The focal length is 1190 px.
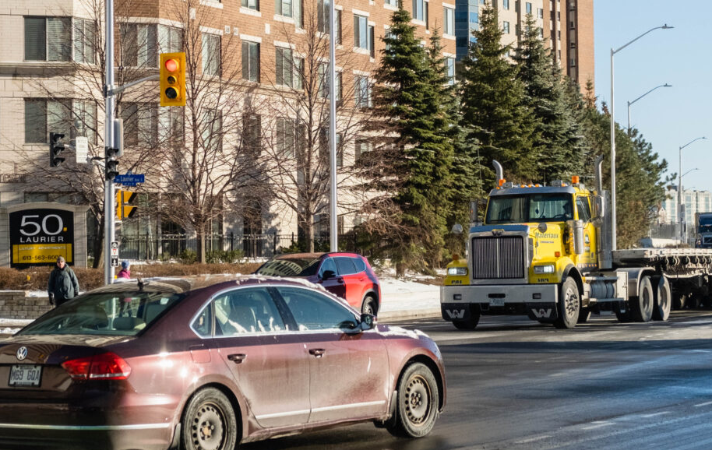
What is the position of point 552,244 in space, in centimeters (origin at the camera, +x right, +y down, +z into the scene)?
(429, 42, 2577)

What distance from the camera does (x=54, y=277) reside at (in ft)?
91.4

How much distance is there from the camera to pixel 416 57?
51023mm

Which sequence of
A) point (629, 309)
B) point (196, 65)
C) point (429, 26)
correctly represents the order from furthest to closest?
point (429, 26), point (196, 65), point (629, 309)

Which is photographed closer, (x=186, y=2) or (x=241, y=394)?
(x=241, y=394)

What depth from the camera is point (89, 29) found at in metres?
46.5

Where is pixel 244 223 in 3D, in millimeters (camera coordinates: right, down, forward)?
(-4987, -84, 53195)

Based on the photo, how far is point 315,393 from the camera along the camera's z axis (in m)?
10.00

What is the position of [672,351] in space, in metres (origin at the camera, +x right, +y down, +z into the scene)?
(5.49, 2.20, 20.37)

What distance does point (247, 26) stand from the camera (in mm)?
53704

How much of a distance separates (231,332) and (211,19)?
142 ft

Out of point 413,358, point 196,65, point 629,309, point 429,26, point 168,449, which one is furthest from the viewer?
point 429,26

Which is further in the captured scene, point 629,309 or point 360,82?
point 360,82

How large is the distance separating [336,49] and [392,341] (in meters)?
46.1

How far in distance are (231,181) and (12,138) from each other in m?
8.72

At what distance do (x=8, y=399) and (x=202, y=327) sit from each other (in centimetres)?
154

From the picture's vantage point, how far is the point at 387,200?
2005 inches

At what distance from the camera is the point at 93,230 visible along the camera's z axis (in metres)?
47.4

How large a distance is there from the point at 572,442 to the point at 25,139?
40236 millimetres

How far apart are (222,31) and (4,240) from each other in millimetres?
18101

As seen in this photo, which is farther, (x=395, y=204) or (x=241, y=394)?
(x=395, y=204)

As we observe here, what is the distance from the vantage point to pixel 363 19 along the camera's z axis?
61846mm

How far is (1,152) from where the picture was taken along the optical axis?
47.4 m
